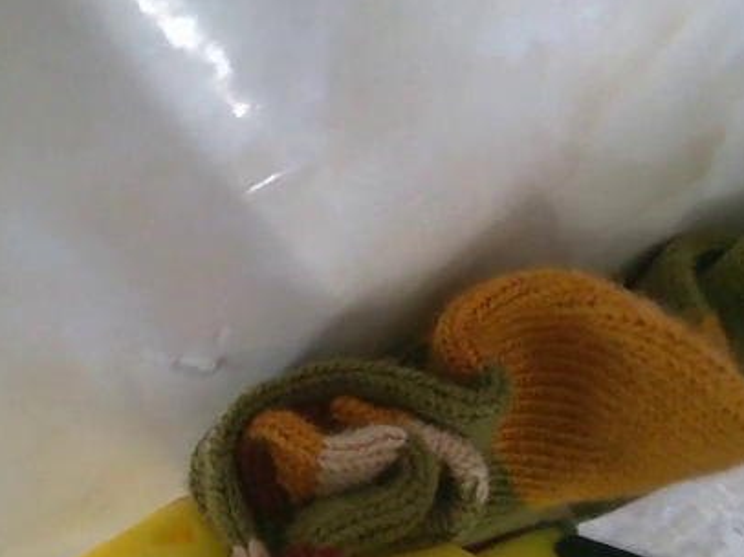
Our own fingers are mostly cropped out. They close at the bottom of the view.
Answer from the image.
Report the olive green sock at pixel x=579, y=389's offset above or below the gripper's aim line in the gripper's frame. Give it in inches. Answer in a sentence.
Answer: Measured in the wrist cam image, the olive green sock at pixel x=579, y=389's vertical distance from the end effector's aim line is 0.8 inches up.
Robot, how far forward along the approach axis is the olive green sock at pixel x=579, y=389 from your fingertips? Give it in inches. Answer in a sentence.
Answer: In the pointing direction, the distance still to close between the jaws and the olive green sock at pixel x=579, y=389 is 0.3 inches.
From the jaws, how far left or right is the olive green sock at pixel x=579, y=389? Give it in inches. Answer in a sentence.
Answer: The side offset from the fingertips to the olive green sock at pixel x=579, y=389 works out to 1.5 inches to the right.
